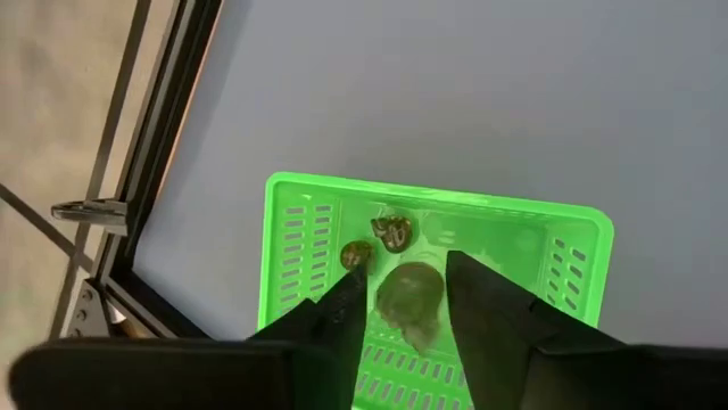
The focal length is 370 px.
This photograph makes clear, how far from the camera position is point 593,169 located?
18.2 cm

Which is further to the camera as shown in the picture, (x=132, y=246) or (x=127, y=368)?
(x=132, y=246)

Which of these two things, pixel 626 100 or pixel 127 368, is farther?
pixel 626 100

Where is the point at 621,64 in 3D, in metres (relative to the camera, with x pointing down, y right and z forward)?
(-0.069, 0.122, 0.175)

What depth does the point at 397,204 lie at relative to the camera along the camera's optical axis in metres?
0.213

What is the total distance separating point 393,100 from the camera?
216mm

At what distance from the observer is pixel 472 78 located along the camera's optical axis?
0.199m

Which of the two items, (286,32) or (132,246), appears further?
(132,246)

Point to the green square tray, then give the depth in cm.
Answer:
(570, 246), 15.9 cm

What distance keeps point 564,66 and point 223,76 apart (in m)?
0.215

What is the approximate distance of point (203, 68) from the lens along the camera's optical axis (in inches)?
10.40

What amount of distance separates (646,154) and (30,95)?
222.0cm

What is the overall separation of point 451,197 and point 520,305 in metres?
0.084

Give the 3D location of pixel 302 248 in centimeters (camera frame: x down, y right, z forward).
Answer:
(2.2, -3.6, 20.5)

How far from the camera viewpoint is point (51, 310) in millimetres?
1671

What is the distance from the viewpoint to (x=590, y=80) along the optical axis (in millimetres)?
180

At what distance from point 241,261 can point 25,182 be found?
2.048 meters

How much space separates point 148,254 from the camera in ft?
0.968
